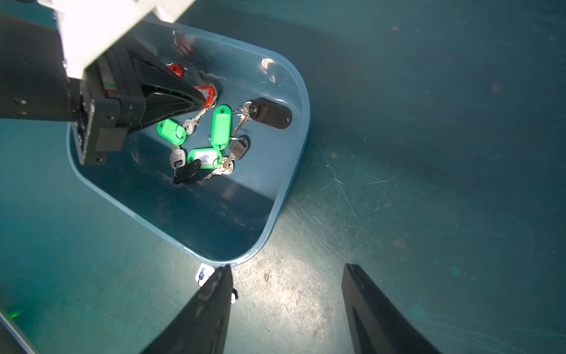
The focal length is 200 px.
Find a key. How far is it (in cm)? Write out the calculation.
Location: (221, 125)
Edges: (219, 149), (223, 105)
Apparent span = √((223 − 219)² + (149 − 105)²) = 44 px
Actual span ≈ 4.8 cm
Depth = focal length × actual span / apparent span = 200 × 4.8 / 44 = 21.8 cm
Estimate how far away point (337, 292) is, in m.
0.19
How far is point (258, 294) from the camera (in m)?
0.21
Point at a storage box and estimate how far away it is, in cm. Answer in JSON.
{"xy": [230, 221], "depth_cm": 21.9}
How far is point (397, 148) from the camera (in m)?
0.18
